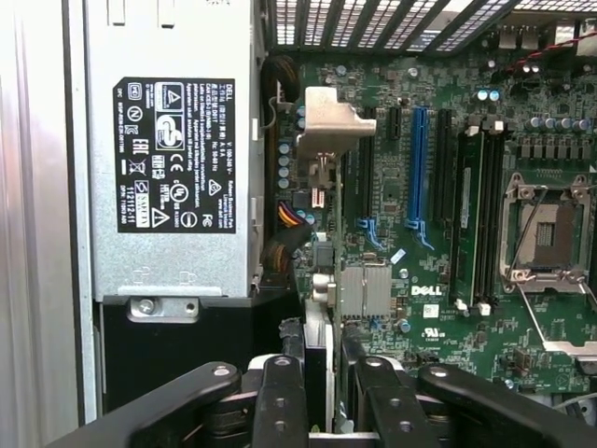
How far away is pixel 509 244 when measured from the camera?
313 mm

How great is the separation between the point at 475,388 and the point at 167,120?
0.14 meters

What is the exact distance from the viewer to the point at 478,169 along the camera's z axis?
0.901ft

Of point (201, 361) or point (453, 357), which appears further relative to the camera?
point (453, 357)

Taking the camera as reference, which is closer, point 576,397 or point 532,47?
point 532,47

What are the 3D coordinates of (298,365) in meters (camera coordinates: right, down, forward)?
(0.000, 0.041, 0.109)

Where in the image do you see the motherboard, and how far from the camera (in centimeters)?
(439,253), 31.2 centimeters

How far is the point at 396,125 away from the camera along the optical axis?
0.961ft

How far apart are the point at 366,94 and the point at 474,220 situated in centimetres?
13.1

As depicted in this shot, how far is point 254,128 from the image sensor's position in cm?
17.5

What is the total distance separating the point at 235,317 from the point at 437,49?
0.835 feet

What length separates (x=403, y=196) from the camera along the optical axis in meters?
0.31

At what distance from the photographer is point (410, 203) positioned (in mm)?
300

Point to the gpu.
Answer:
(318, 279)

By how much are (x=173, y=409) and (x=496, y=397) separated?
0.257 ft

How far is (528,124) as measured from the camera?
299mm

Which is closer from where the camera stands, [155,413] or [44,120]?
[155,413]

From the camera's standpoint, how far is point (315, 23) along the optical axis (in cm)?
24.4

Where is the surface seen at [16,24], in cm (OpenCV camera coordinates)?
(-11.2, -8.1, 14.5)
